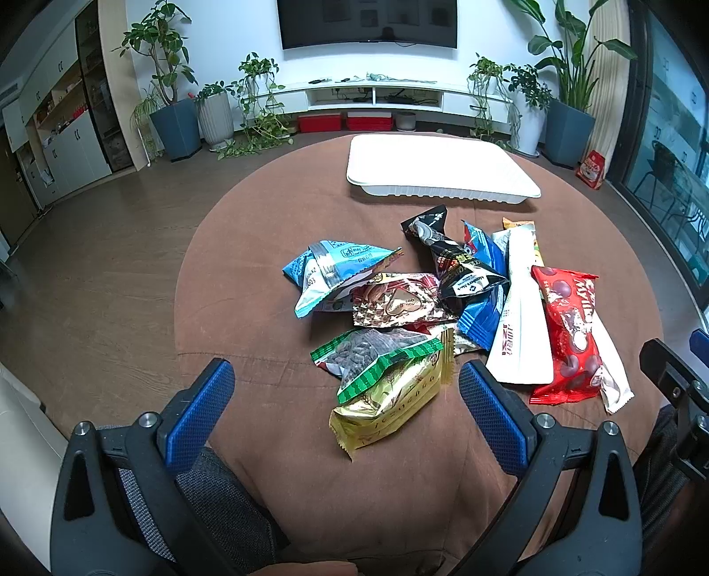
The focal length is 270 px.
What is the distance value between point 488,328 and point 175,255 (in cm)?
121.4

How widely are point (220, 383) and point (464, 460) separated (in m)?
0.158

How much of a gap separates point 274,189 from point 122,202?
80.68 inches

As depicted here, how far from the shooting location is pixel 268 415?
176mm

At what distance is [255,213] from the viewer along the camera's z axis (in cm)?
32.9

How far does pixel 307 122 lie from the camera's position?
175.4cm

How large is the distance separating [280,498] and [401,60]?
226.1cm

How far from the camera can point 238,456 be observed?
155 millimetres

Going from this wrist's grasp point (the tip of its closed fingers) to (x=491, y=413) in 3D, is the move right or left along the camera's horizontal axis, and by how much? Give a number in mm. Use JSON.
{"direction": "right", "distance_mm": 48}

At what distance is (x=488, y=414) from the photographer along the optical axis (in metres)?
0.076

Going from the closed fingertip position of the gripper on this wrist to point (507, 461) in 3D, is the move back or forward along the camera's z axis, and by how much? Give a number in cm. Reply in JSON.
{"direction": "back", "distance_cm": 7.2}

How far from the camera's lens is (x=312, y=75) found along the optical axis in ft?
5.230

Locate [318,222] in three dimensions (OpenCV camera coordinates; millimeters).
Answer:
(-31, -70, 306)

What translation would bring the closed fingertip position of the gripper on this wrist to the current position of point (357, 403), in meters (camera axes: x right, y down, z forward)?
(0.006, 0.030, 0.010)

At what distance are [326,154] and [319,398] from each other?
0.408 metres

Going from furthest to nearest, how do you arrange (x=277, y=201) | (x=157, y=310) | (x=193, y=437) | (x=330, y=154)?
(x=157, y=310) → (x=330, y=154) → (x=277, y=201) → (x=193, y=437)

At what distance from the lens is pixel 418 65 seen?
1484 millimetres

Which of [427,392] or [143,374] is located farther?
[143,374]

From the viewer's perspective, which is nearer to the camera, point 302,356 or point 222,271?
point 302,356

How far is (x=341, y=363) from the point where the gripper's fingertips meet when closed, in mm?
57

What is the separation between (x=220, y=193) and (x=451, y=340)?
149.5 cm

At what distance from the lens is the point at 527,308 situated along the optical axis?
0.184 metres

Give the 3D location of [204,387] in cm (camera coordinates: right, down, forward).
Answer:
(-4.9, 3.5, 8.1)

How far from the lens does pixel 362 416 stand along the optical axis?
138mm

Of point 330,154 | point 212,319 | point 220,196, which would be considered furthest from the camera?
point 220,196

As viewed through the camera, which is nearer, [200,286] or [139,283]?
[200,286]

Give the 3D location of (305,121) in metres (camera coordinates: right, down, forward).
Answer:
(-0.300, -1.197, 1.749)
